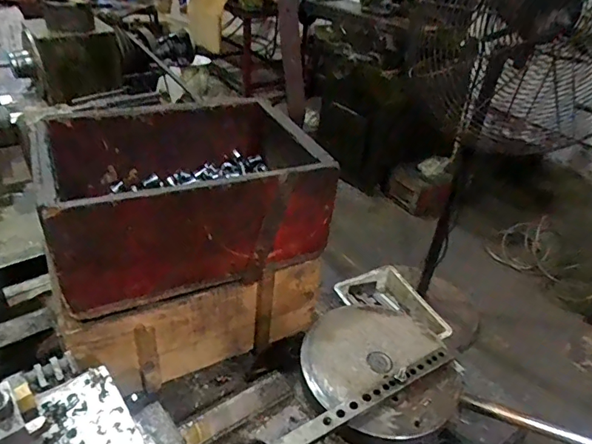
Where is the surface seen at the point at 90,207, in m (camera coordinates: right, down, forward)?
(-0.209, -0.015, 0.483)

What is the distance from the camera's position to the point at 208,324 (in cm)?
65.9

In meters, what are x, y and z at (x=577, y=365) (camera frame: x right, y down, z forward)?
(1.029, 0.525, 1.733)

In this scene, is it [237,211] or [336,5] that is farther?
[336,5]

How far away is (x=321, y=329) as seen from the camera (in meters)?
0.605

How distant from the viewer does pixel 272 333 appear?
73.5 centimetres

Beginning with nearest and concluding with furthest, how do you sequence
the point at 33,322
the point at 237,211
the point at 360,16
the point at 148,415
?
the point at 148,415 → the point at 237,211 → the point at 33,322 → the point at 360,16

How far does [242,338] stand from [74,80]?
82.0 centimetres

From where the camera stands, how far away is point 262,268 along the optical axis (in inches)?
25.33

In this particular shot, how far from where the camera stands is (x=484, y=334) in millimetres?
1802

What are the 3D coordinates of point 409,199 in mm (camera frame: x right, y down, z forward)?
(602, -118, 2519)

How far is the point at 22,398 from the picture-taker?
1.378ft

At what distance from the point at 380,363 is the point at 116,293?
32.5 centimetres

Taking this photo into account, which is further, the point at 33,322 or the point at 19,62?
the point at 19,62

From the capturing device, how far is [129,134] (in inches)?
27.41

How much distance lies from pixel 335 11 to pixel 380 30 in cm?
42.4

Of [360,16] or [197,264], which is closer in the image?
[197,264]

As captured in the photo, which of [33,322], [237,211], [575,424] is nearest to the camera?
[237,211]

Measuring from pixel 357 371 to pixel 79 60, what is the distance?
989 millimetres

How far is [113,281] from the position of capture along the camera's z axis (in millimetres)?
537

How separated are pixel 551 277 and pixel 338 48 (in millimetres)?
1533

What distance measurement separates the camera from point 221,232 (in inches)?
22.92

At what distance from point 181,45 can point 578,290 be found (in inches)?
71.24
